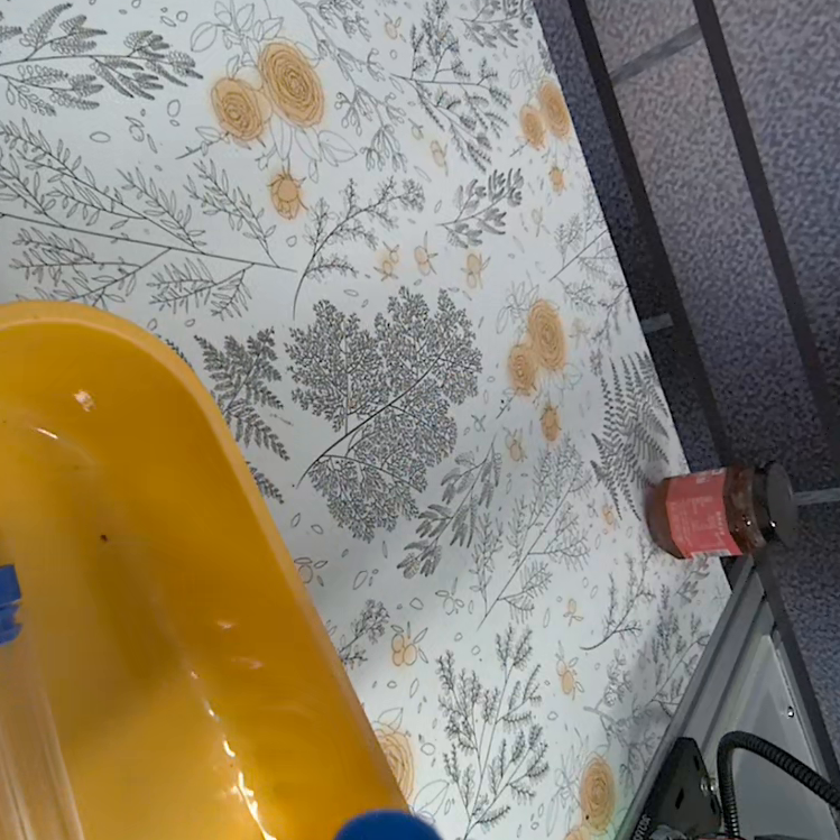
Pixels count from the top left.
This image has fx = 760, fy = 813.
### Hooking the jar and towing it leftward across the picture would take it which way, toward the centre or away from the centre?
toward the centre

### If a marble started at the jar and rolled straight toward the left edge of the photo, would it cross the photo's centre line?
yes

